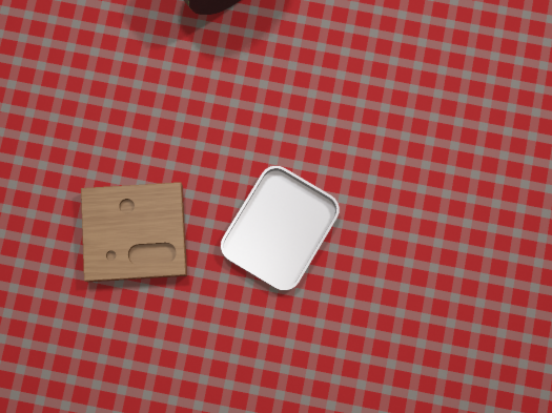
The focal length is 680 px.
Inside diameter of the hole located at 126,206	1.1 cm
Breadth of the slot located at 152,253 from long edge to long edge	1.5 cm
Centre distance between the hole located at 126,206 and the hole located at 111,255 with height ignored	3.7 cm
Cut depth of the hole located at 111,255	0.4 cm
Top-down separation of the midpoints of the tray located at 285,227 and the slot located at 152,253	9.3 cm
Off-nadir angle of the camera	10 degrees
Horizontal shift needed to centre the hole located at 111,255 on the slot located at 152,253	2.9 cm
